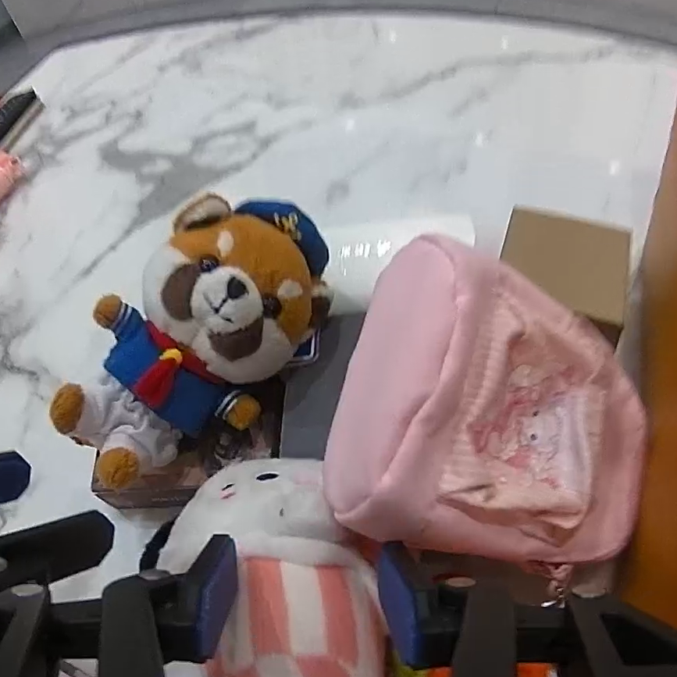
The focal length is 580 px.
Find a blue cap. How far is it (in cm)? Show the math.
Pixel: (286, 218)
Endpoints: (254, 200), (328, 260)
Size in pixels = sqrt((328 - 254)^2 + (260 - 200)^2) = 95 px
Physical size ≈ 4.0 cm
Distance from the camera = focal length * physical size / size in pixels = 580 * 4.0 / 95 = 24.4 cm
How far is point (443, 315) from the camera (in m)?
0.148
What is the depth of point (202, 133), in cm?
41.2
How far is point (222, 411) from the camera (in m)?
0.232
